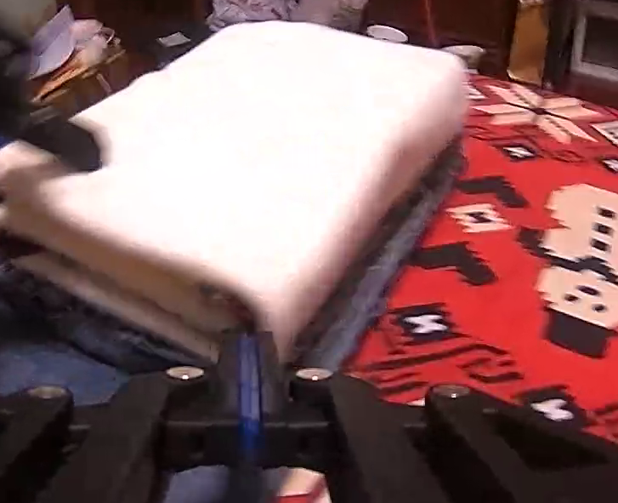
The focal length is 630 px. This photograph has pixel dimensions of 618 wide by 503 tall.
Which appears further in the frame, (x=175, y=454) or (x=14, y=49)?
(x=14, y=49)

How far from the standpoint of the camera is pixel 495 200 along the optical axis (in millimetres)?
328

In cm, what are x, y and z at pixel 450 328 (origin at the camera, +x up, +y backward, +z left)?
(-3.2, -25.1, -5.8)

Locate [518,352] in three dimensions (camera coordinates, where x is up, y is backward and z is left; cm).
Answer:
(-4.1, -23.9, -8.4)

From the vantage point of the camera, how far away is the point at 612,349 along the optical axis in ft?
0.781

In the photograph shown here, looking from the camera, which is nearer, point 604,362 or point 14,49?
point 14,49

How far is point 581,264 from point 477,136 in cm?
13.2

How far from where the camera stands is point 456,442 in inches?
3.15

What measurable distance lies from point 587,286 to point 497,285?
1.75 inches

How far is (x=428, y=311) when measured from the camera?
0.260 m

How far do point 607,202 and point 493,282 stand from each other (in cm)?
10.9

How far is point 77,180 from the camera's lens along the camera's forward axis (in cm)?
21.4

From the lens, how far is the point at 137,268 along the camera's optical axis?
0.643ft

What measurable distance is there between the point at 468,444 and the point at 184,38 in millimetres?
1980

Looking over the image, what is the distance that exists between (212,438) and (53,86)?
4.296 feet

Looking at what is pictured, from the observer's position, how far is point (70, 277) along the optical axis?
8.55 inches

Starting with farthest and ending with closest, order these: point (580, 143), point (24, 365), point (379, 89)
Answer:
point (580, 143) > point (379, 89) > point (24, 365)

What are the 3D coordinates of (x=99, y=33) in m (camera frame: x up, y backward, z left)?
(0.522, -1.397, 0.500)

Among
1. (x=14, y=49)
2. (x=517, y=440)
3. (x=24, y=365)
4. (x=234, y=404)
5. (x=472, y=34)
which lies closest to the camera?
(x=517, y=440)

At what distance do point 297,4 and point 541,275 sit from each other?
76.25 inches

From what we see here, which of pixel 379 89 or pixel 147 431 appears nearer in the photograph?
pixel 147 431

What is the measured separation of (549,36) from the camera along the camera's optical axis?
1531mm

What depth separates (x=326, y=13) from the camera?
1866mm
